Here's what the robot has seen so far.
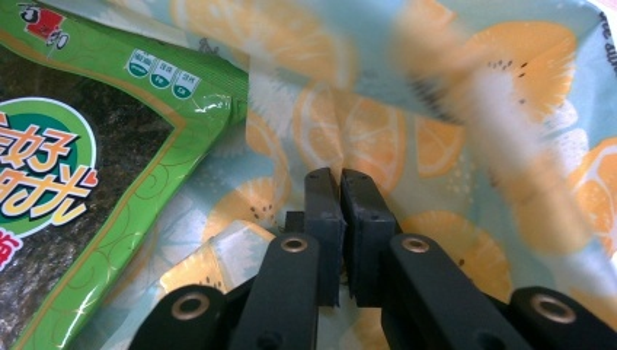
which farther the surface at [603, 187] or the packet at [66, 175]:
the packet at [66, 175]
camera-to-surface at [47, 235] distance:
9.8 cm
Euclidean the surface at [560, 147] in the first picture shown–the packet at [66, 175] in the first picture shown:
14.5 cm
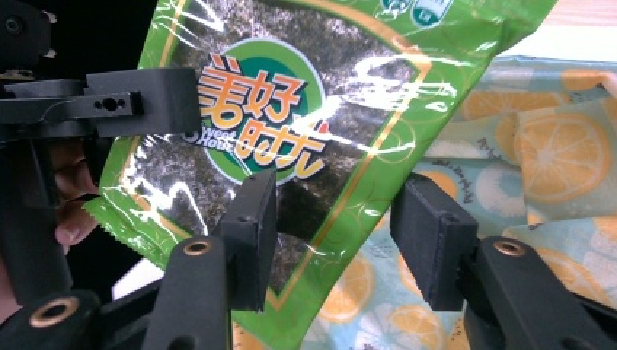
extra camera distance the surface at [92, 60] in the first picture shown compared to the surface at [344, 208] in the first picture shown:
2.7 cm
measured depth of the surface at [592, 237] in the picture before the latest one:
7.1 cm
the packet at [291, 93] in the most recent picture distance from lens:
12.5 cm
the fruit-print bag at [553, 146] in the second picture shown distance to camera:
16.6 cm
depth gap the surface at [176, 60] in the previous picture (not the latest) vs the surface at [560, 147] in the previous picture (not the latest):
4.0 cm
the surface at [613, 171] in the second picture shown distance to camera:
14.4 cm
